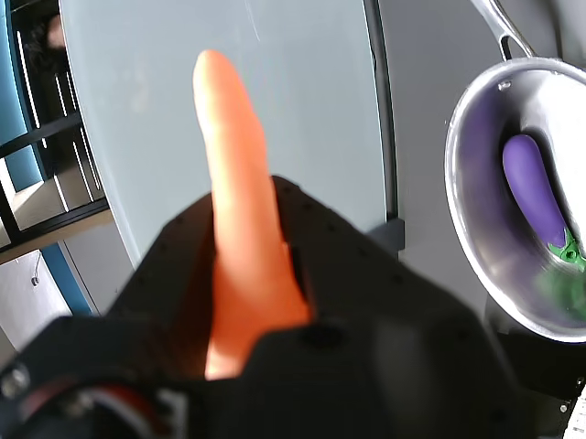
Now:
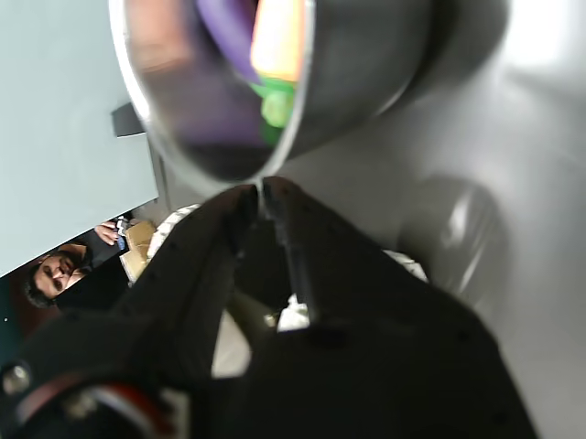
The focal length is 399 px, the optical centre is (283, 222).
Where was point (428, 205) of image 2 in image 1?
out of view
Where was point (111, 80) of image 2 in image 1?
[366, 205]
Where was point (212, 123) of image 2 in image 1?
[527, 276]
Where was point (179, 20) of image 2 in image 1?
[494, 185]
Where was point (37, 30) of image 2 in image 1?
[298, 150]
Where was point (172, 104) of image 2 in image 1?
[499, 261]
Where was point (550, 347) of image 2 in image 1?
out of view
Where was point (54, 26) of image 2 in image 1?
[315, 148]
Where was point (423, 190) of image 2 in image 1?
out of view
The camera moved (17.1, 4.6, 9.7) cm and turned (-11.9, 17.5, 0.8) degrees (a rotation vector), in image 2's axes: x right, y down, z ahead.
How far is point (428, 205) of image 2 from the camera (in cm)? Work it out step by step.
Match in image 1: out of view, so can't triangulate
Estimated depth ≈ 22.4 cm
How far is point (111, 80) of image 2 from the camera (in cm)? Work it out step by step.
Match in image 1: (366, 205)
Lens distortion: too large to triangulate
Estimated depth ≈ 44.9 cm
